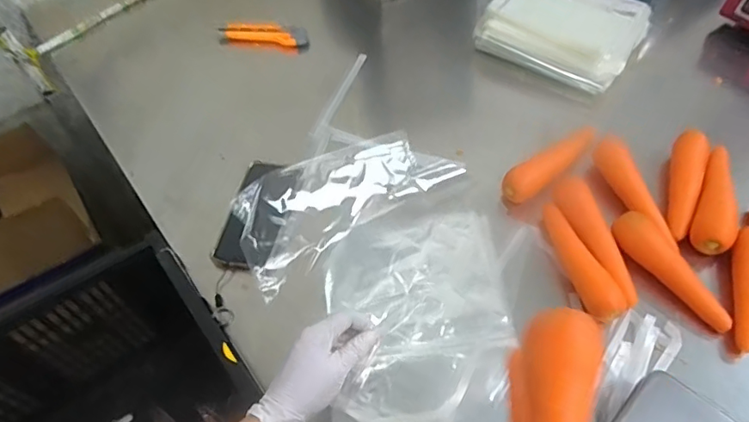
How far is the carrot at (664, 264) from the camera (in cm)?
61.9
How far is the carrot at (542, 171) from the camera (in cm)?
71.9
